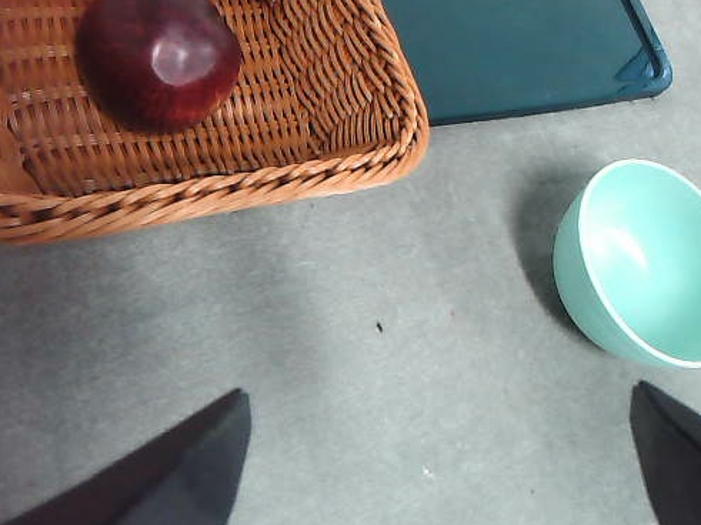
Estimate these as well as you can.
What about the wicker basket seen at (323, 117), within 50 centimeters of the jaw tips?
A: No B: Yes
B
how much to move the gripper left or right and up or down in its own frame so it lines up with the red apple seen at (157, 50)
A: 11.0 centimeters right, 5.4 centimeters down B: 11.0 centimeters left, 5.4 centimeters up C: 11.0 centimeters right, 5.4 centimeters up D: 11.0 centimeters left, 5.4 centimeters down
B
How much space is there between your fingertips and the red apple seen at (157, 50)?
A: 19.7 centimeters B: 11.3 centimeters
A
